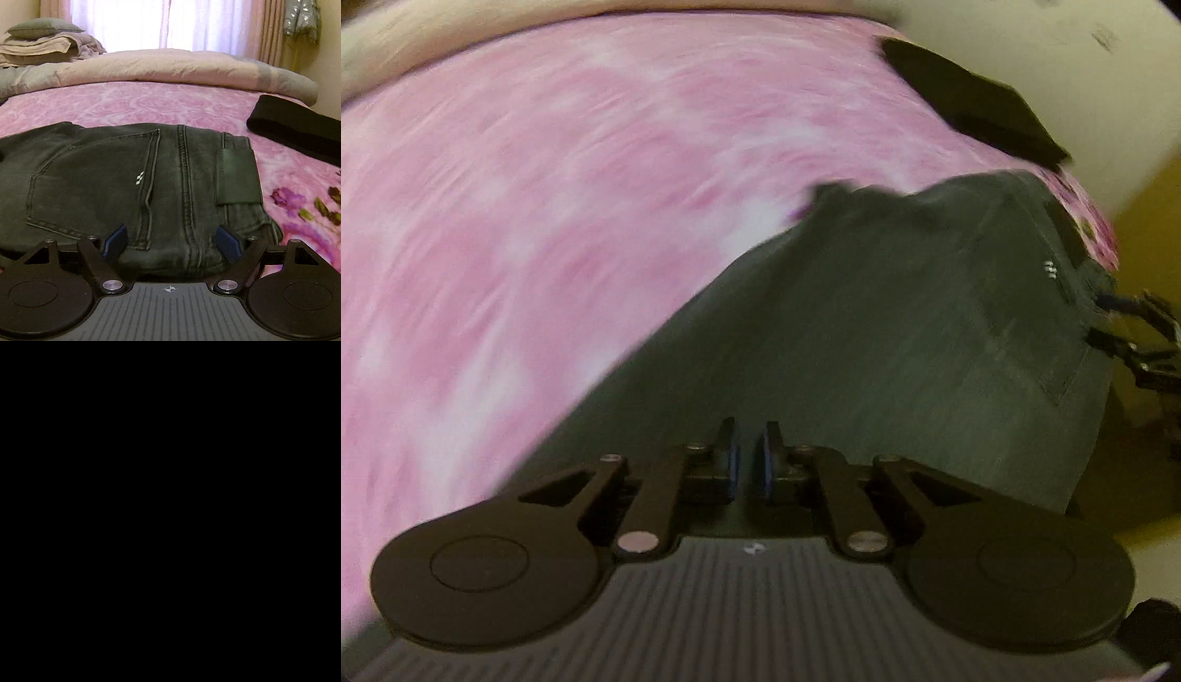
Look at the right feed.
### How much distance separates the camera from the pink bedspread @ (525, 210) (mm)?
about 194 mm

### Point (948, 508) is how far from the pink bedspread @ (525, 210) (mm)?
about 244 mm

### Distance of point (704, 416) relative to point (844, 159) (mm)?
about 269 mm

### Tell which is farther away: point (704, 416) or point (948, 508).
point (704, 416)

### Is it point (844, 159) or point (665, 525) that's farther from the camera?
point (844, 159)

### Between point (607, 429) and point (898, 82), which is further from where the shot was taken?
point (898, 82)

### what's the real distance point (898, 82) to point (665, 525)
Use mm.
about 659 mm

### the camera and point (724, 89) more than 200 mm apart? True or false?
true

